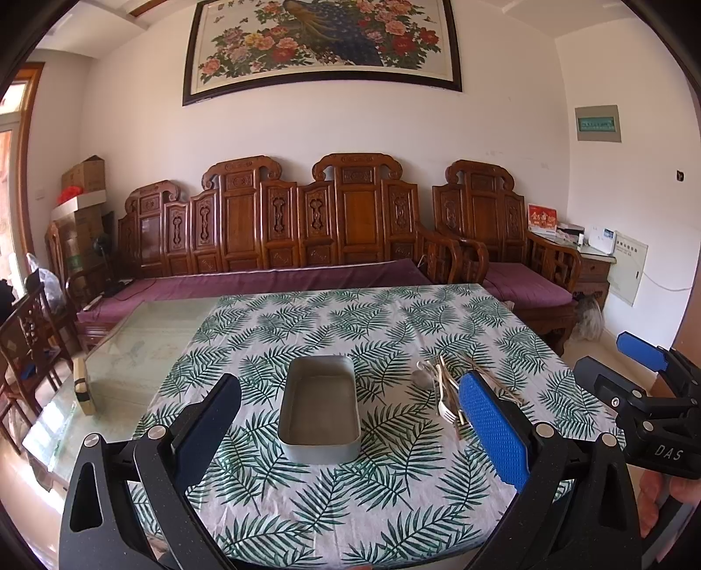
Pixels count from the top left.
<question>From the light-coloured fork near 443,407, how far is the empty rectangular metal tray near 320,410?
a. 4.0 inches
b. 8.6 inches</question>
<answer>b. 8.6 inches</answer>
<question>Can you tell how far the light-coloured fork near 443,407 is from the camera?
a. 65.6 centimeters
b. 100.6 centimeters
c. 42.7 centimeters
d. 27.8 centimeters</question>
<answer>c. 42.7 centimeters</answer>
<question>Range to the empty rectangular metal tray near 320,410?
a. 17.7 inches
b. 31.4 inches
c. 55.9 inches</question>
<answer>a. 17.7 inches</answer>
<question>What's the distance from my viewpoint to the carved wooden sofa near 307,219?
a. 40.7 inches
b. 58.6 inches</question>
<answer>b. 58.6 inches</answer>
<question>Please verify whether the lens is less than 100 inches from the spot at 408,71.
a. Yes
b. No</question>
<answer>a. Yes</answer>
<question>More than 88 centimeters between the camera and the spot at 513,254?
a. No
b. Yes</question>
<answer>b. Yes</answer>
